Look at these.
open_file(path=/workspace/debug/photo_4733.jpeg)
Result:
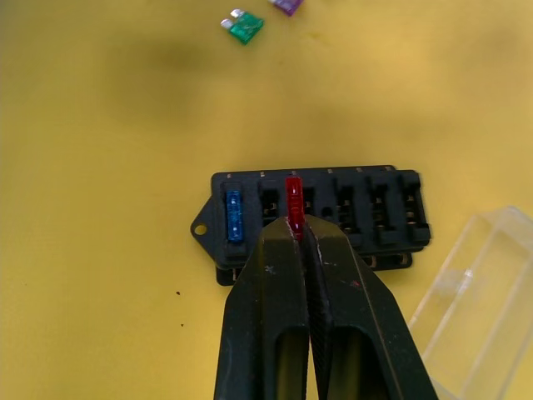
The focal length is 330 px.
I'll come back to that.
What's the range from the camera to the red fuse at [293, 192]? around 9.8 centimeters
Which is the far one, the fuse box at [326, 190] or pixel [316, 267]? the fuse box at [326, 190]
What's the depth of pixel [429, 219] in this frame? around 16.8 centimeters
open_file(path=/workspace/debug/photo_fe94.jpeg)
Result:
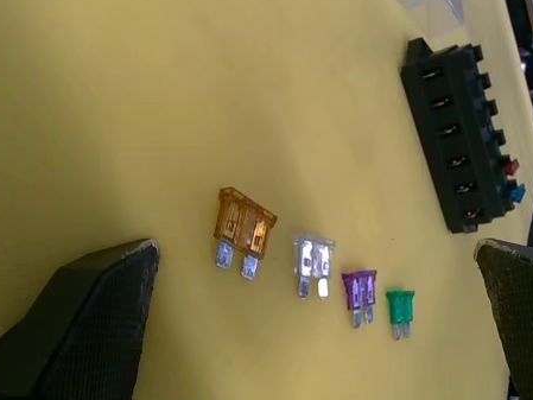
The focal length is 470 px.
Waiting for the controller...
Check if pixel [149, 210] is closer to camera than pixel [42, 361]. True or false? false
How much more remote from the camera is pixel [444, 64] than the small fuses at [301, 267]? around 9.5 centimeters
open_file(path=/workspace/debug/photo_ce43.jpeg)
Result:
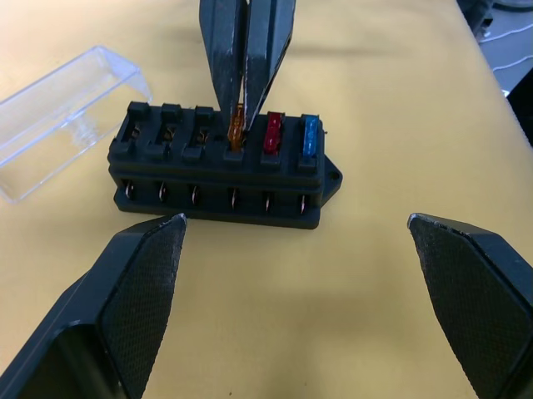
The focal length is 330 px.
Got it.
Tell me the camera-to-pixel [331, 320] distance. around 12.0 centimeters
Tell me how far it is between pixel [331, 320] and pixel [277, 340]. around 2.1 centimeters
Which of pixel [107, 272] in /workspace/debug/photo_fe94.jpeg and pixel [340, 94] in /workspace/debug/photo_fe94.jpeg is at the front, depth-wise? pixel [107, 272] in /workspace/debug/photo_fe94.jpeg
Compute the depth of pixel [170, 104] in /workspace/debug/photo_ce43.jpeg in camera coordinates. around 14.3 centimeters
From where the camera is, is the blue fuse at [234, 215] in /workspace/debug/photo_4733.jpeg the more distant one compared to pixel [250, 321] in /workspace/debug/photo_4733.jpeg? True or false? true
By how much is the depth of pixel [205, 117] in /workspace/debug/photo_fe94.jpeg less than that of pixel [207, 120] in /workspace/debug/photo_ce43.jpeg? 2.4 centimeters
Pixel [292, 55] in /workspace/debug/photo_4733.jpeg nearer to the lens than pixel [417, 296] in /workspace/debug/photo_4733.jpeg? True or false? false
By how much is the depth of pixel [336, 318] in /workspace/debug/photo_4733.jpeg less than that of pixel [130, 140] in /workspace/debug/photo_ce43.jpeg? 7.8 centimeters
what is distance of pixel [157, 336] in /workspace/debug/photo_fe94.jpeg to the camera around 9.4 centimeters
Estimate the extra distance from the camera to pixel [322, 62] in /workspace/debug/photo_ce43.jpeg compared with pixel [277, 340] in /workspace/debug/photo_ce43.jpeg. around 9.0 centimeters
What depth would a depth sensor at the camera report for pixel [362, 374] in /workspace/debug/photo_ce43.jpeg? around 10.9 centimeters
